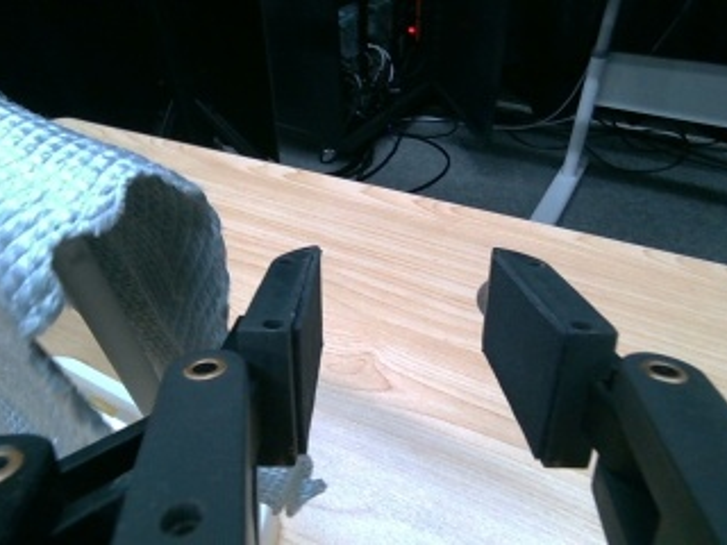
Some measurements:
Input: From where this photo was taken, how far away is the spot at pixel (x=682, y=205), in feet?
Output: approx. 4.5 feet
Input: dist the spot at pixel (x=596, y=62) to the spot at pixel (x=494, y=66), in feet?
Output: approx. 0.8 feet
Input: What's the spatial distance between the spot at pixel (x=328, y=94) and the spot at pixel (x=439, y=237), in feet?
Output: approx. 4.0 feet
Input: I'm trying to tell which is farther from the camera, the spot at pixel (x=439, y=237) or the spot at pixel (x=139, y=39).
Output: the spot at pixel (x=139, y=39)
